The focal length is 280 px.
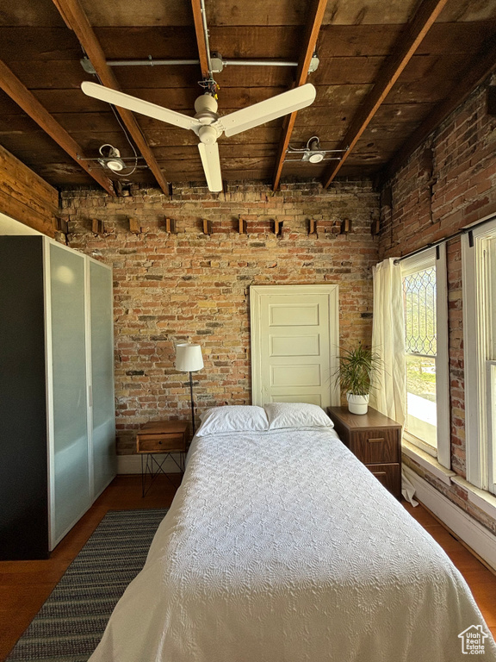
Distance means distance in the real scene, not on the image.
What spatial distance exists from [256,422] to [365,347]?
160 centimetres

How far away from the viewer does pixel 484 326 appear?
194 cm

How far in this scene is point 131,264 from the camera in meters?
3.17

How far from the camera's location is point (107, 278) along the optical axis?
303cm

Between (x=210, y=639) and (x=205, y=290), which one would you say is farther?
(x=205, y=290)

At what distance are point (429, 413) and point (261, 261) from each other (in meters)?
2.28

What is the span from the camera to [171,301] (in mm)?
3176

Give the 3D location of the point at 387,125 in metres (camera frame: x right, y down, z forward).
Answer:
(1.21, -1.78, 2.39)

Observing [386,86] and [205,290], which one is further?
[205,290]

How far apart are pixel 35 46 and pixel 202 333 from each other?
2422 mm

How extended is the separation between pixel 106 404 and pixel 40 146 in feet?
8.29

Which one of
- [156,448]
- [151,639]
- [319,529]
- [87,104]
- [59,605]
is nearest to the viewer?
[151,639]

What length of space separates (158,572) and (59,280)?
214 centimetres

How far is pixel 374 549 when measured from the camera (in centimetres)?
123

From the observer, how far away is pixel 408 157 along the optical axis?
266 centimetres

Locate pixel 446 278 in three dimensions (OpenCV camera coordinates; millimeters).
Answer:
(1599, -420, 2223)

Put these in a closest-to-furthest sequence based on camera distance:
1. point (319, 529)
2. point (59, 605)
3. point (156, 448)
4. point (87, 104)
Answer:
point (319, 529) < point (59, 605) < point (87, 104) < point (156, 448)

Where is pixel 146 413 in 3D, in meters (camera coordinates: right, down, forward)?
(-1.16, 0.95, 3.17)

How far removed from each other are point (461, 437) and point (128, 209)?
390 centimetres

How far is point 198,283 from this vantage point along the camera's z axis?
3.18 m

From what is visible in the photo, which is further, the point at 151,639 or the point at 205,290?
the point at 205,290

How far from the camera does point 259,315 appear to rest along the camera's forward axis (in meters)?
3.16

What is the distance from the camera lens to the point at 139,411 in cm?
317
